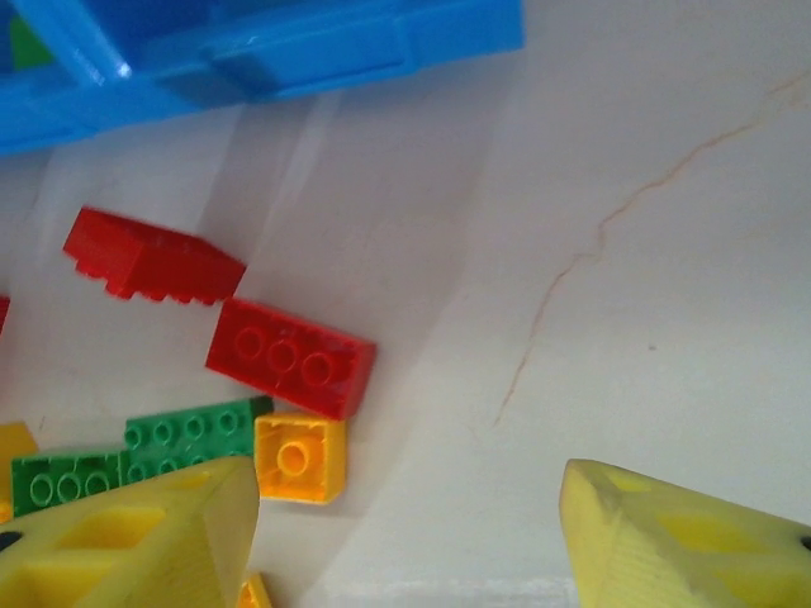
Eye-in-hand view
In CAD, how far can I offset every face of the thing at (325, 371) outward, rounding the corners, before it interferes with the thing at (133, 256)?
0.4 inches
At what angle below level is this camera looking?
75 degrees
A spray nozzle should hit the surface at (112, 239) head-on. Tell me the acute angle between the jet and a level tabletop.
87 degrees
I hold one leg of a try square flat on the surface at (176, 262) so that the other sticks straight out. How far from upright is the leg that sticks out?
89 degrees
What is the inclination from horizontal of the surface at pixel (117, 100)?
88 degrees
